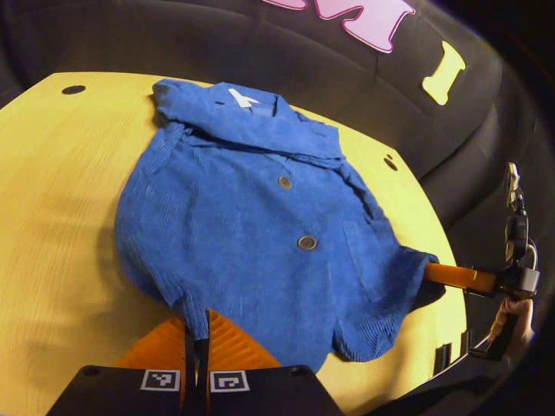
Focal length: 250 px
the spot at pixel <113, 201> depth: 23.1 cm
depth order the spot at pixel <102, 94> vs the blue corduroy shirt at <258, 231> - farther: The spot at pixel <102, 94>
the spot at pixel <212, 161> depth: 32.9 cm
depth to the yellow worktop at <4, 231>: 13.9 cm
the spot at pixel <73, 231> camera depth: 18.6 cm
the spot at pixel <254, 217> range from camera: 29.6 cm
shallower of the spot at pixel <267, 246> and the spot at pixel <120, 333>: The spot at pixel <120, 333>
